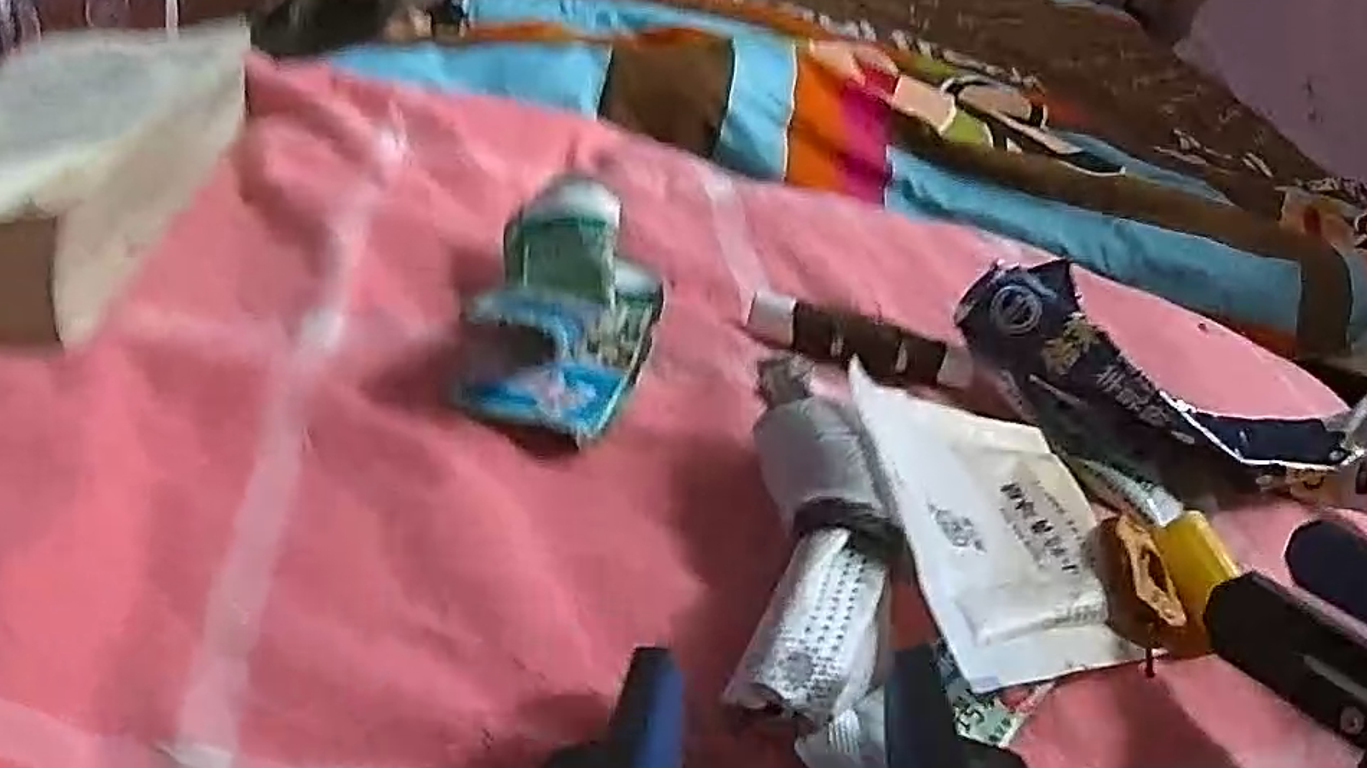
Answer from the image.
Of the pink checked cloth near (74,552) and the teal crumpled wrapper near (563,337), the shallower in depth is the pink checked cloth.
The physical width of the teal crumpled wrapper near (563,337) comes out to 37 mm.
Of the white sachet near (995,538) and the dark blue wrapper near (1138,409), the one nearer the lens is the white sachet.
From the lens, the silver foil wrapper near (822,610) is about 128 mm away.
